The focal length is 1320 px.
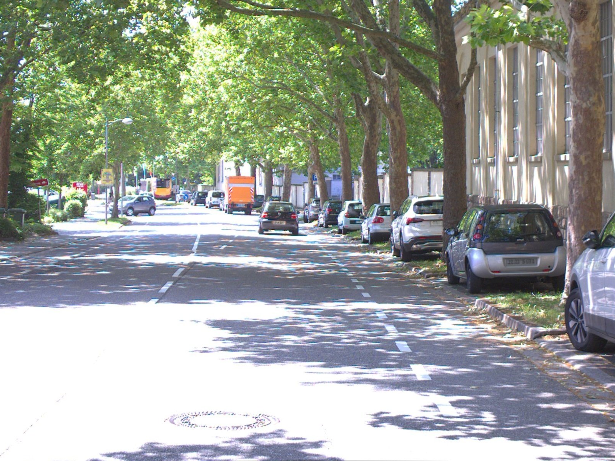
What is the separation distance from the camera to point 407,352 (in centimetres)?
1368

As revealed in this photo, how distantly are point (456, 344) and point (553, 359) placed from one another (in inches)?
61.9

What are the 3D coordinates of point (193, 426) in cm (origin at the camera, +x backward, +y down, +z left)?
(-928, 137, 80)

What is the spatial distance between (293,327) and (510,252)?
6.30 metres

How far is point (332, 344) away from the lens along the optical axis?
14.3 meters

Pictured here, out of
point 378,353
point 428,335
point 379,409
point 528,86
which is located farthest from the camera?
point 528,86

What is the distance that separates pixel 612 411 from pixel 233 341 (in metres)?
5.56

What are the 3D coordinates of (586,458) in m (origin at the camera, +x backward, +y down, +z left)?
(-8.07, 1.39, -1.71)

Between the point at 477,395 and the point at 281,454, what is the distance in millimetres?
2959

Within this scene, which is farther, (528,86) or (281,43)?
(281,43)

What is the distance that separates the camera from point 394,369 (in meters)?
12.3

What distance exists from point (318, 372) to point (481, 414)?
8.36 feet

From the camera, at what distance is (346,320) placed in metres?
17.5

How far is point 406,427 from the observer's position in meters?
9.06

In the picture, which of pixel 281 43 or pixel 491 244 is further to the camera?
pixel 281 43

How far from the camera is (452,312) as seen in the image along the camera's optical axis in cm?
1847

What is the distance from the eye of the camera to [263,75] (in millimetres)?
62335

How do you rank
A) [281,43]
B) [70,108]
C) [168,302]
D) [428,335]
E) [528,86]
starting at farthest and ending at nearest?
[70,108] > [281,43] > [528,86] > [168,302] > [428,335]

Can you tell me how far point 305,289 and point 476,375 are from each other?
11572mm

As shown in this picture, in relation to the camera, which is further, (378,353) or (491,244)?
(491,244)

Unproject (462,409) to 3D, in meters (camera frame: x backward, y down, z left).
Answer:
(-9.99, 1.35, -1.18)

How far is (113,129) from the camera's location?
7726cm

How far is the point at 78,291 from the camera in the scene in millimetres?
22278
